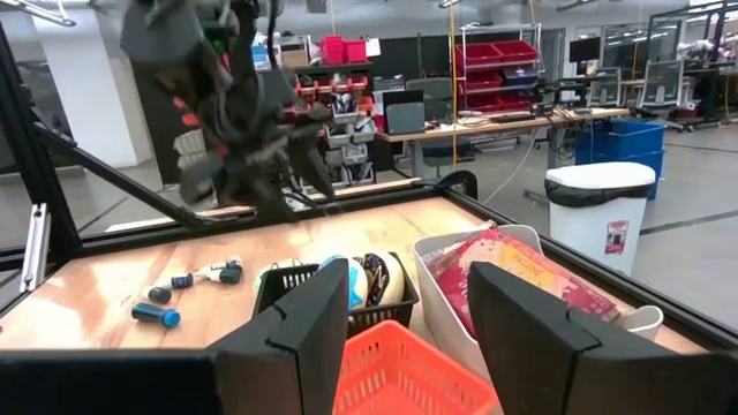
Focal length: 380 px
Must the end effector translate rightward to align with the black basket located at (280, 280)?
No.
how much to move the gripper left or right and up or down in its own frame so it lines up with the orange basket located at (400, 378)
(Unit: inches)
It's 0.5 inches to the right and 6.8 inches down in the gripper's frame.
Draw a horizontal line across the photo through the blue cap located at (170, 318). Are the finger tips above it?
Yes.
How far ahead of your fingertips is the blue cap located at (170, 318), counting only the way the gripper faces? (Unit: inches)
Approximately 9.8 inches.
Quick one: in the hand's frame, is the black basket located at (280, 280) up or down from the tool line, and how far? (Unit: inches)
The TCP, moving up or down in the gripper's own frame to center on the black basket located at (280, 280), needs to go 6.3 inches down.
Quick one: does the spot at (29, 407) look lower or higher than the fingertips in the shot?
The spot at (29, 407) is lower in the shot.
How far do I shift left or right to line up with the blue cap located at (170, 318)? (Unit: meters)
0.236 meters to the left, approximately.
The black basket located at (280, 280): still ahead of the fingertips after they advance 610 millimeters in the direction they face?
No.
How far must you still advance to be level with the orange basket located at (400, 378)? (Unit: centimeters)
Around 13.4 centimeters forward.
